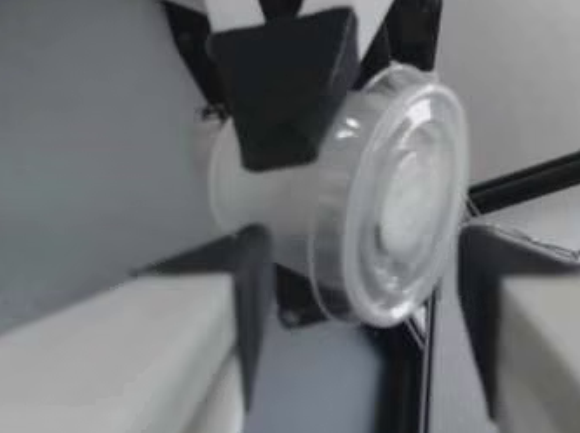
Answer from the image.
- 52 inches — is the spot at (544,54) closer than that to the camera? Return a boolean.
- true
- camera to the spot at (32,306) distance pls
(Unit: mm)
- 420 millimetres
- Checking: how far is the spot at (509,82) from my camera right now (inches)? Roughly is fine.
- 33 inches
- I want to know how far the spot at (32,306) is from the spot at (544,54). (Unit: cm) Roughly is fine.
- 54 centimetres
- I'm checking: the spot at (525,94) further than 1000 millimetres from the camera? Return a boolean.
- false
